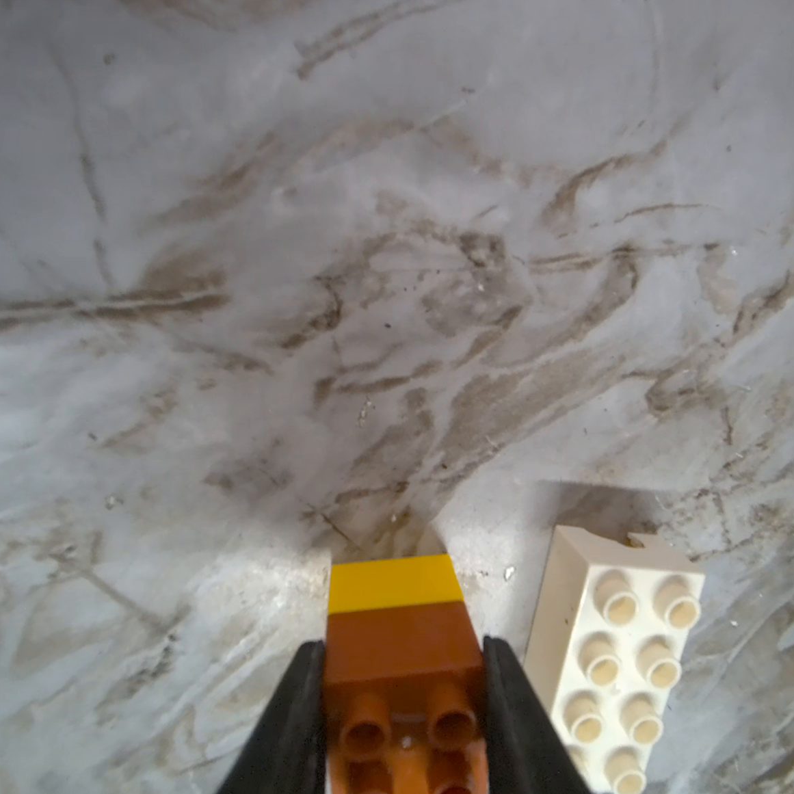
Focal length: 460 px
The alignment correction needed for the small yellow square brick at 391,583 in the gripper's own frame is 4 millimeters to the left and 0 millimeters up.
Counting only the direction the gripper points, the small yellow square brick at 391,583 is ahead of the jaw tips by 20 millimeters.
